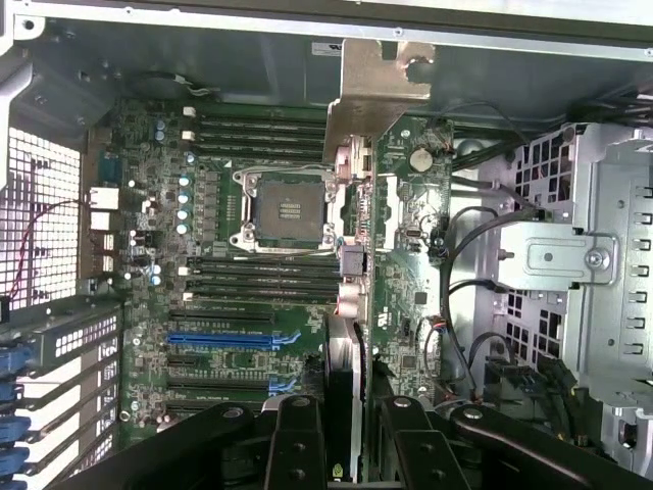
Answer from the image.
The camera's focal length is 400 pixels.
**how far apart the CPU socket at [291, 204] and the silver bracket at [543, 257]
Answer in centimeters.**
Close to 20.3 cm.

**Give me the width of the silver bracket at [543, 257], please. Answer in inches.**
I'd put it at 1.9 in.

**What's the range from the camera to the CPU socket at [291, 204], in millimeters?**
About 353 mm.

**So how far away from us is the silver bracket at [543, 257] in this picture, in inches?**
11.2 in.

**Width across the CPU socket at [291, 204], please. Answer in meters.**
About 0.085 m across.

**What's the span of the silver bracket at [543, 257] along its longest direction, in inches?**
Roughly 3.4 in at its longest.

